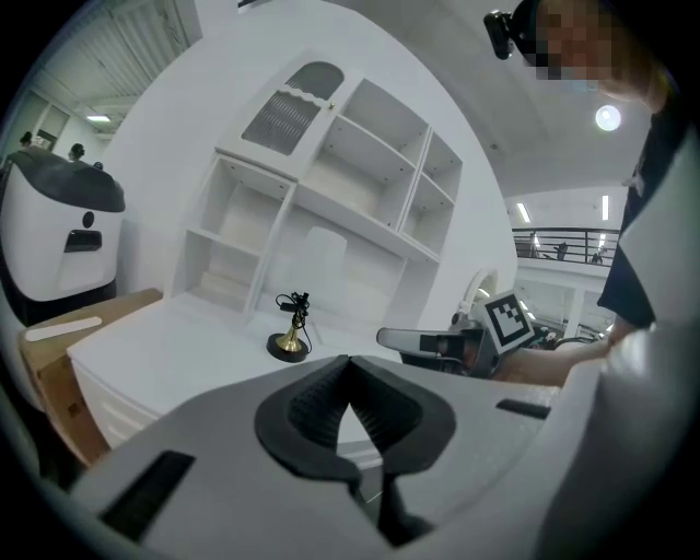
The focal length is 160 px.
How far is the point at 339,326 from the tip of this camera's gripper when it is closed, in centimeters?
75.0

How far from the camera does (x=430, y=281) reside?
0.756 m

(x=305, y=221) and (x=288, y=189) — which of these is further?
(x=305, y=221)

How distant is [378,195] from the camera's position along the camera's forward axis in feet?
2.702

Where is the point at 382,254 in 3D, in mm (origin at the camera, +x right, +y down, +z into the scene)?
(172, -135, 893)

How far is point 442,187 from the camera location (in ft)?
2.727

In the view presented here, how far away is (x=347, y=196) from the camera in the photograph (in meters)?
0.766

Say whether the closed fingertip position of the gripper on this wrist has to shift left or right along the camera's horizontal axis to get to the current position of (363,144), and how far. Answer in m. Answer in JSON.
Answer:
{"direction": "right", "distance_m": 0.045}

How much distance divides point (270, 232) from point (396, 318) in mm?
742

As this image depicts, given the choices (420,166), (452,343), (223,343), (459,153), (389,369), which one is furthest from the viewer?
(459,153)

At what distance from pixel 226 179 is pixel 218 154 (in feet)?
0.420

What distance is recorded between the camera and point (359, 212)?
0.551 m

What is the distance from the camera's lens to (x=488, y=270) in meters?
1.306

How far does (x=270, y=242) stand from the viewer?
46.1 cm

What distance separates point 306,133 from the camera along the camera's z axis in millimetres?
426

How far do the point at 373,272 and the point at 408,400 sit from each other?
33.02 inches

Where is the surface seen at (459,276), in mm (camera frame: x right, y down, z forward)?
(882, -20, 1198)

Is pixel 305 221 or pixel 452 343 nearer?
pixel 452 343

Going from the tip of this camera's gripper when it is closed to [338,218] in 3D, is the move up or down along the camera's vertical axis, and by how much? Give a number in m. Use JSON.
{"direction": "up", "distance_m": 0.313}

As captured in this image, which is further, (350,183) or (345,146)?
(350,183)

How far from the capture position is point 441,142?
2.197ft

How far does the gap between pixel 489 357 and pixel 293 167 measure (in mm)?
615

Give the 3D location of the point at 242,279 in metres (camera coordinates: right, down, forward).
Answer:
(-0.479, 0.004, 0.651)

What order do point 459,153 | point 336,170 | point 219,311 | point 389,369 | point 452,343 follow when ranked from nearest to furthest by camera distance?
point 389,369 → point 452,343 → point 219,311 → point 336,170 → point 459,153

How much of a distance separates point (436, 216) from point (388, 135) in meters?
0.549

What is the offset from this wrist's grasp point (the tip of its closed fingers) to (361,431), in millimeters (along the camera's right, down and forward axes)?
(14, 272, 166)

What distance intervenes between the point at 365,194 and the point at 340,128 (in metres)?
0.340
